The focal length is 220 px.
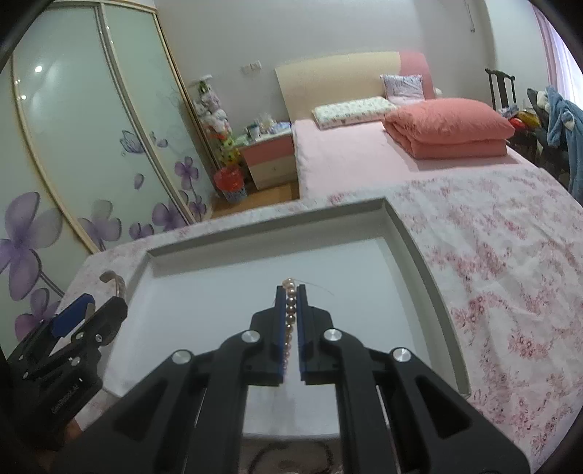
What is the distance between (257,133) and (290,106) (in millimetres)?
399

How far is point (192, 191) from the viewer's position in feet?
5.610

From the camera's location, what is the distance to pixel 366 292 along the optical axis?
186 millimetres

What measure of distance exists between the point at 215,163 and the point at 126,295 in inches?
85.02

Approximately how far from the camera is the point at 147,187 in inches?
47.81

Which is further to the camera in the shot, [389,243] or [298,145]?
[298,145]

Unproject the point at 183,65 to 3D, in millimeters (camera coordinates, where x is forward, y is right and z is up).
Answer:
(1486, -1033, 1658)

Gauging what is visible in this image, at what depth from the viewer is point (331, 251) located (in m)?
0.234

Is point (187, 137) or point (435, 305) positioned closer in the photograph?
point (435, 305)

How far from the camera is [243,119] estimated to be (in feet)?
6.285

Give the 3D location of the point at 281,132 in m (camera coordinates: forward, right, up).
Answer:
(1.745, -0.079, 0.892)

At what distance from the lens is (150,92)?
3.920 feet

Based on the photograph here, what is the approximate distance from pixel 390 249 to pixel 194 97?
2.186 metres

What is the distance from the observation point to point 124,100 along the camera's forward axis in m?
0.944

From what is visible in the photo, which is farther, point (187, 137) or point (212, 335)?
point (187, 137)

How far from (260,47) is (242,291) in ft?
7.093

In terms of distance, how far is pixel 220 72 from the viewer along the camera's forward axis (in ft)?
5.226
